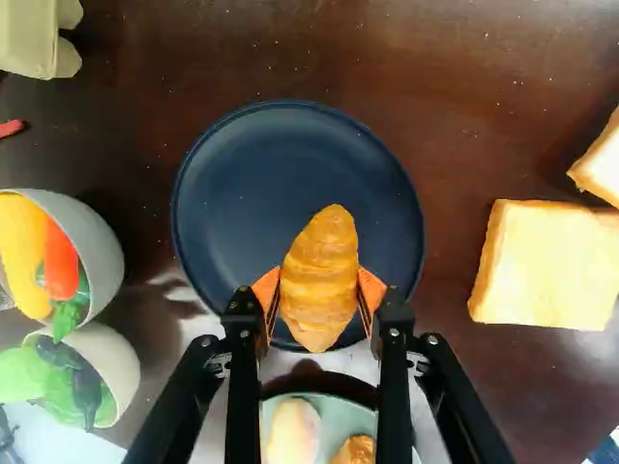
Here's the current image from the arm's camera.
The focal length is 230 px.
the point at column 436, row 239 depth value - 21.6cm
camera distance difference the point at column 534, row 448 vs the point at column 525, row 281 - 6.9cm
the point at column 525, row 281 → the point at column 228, row 354 length - 23.9cm
the point at column 420, row 369 camera distance - 11.4cm
which farther the point at column 67, row 211 or the point at column 228, row 354 - The point at column 67, row 211
the point at column 144, row 400 depth estimate - 37.6cm
the point at column 420, row 369 distance from the point at column 67, row 211 - 34.2cm
